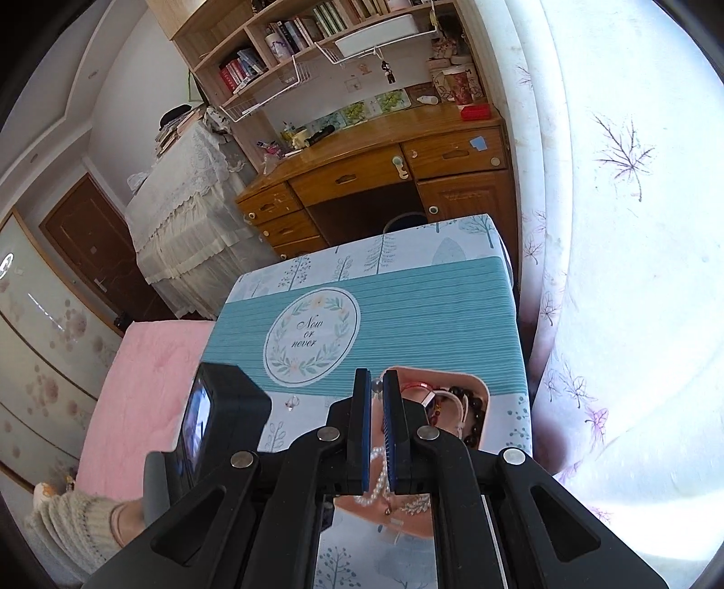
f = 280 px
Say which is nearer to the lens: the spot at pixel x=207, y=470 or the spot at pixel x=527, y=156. the spot at pixel x=207, y=470
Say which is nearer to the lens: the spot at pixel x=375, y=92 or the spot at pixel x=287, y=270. the spot at pixel x=287, y=270
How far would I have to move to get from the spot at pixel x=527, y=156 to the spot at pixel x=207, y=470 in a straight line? 66.8 centimetres
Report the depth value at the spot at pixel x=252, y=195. 110.3 centimetres
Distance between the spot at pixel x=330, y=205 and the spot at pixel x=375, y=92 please 66.5 centimetres
